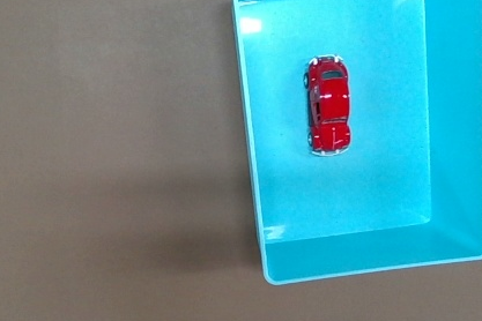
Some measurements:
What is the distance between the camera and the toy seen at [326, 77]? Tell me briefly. 49.8 cm, roughly.
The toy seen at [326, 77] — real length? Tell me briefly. That's around 11.4 cm.
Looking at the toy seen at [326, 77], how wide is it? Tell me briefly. It's about 4.4 cm across.
